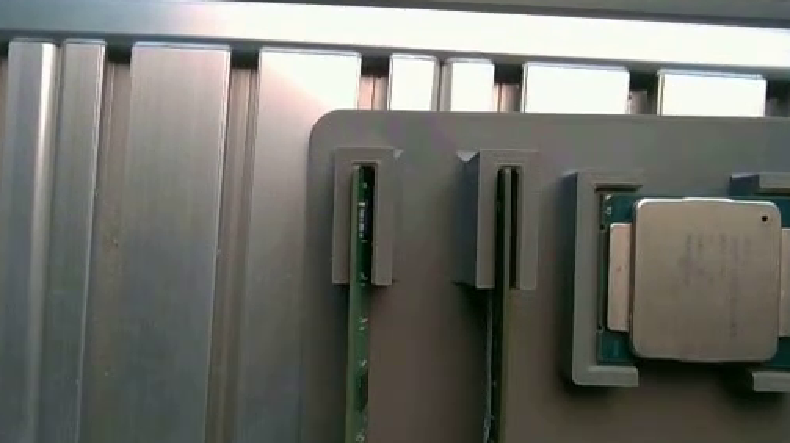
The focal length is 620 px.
Question: The square silver processor at (704, 298) width? Measure in meters. Number only.
Answer: 0.038

